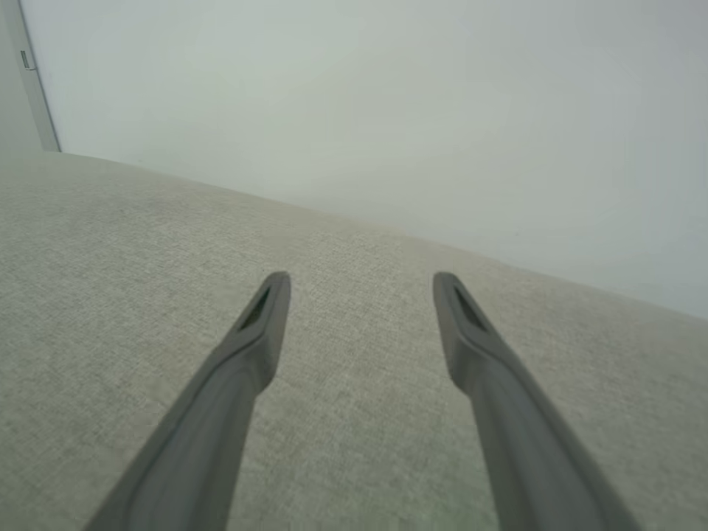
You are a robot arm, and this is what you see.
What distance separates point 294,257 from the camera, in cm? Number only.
24.5
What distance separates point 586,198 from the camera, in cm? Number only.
38.9
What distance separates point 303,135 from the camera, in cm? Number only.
51.1
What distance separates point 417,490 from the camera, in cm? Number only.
11.3
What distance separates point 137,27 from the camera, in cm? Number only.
56.7
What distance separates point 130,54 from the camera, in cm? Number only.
59.5
